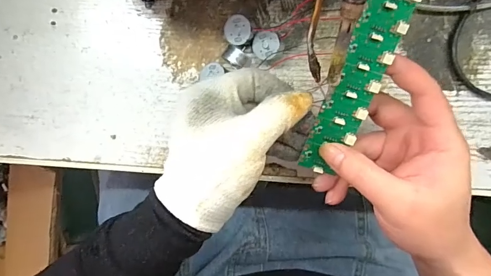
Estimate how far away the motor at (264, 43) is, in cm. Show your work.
Edges: (264, 30), (264, 61)
Actual span ≈ 2.6 cm
Span in the image = 61 - 30 = 31 px
Focal length ≈ 350 px
Depth = focal length * actual span / span in the image = 350 * 2.6 / 31 = 29.4 cm
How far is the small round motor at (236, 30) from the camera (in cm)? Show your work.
Edges: (237, 14), (237, 46)
Actual span ≈ 2.7 cm
Span in the image = 46 - 14 = 32 px
Depth = focal length * actual span / span in the image = 350 * 2.7 / 32 = 29.5 cm
